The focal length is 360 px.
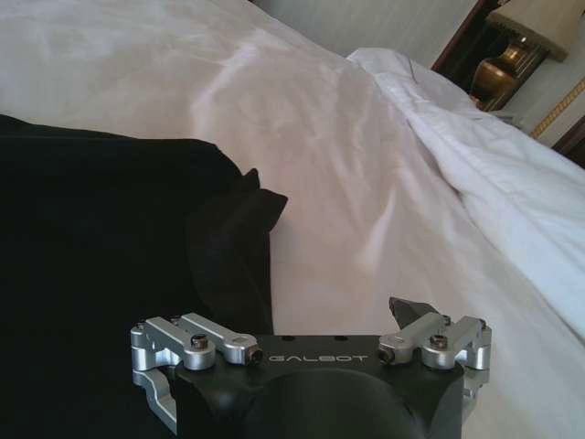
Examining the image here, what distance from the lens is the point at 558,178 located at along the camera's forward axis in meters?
0.517

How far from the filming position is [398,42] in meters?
2.959

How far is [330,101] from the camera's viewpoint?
568 millimetres

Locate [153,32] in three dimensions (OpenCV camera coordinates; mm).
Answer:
(-170, -238, 447)

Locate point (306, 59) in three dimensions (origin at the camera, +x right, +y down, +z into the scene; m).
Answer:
(0.036, -0.319, 0.703)

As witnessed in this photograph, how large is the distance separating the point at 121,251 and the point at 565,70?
7.542 feet

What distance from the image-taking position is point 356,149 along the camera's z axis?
18.96 inches

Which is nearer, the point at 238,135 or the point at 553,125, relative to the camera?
the point at 238,135

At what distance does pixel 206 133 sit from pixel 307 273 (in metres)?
0.167

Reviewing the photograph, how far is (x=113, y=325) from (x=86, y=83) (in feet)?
0.730

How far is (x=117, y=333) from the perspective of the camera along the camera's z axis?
0.525ft

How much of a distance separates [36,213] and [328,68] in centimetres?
67.7

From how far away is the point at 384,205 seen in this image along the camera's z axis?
40.2 cm

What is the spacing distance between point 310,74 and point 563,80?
1.792 meters

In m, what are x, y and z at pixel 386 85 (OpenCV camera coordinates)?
(0.262, -0.365, 0.955)

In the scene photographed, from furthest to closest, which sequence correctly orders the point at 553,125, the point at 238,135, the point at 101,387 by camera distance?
the point at 553,125
the point at 238,135
the point at 101,387

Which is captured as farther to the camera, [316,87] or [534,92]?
[534,92]

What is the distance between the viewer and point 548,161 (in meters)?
0.576

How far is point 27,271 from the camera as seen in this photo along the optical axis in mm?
160

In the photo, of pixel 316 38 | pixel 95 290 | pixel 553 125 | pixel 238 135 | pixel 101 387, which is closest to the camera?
pixel 101 387

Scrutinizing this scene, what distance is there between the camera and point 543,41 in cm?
168.1

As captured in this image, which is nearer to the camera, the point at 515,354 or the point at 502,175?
the point at 515,354

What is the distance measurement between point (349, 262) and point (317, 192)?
8.7cm
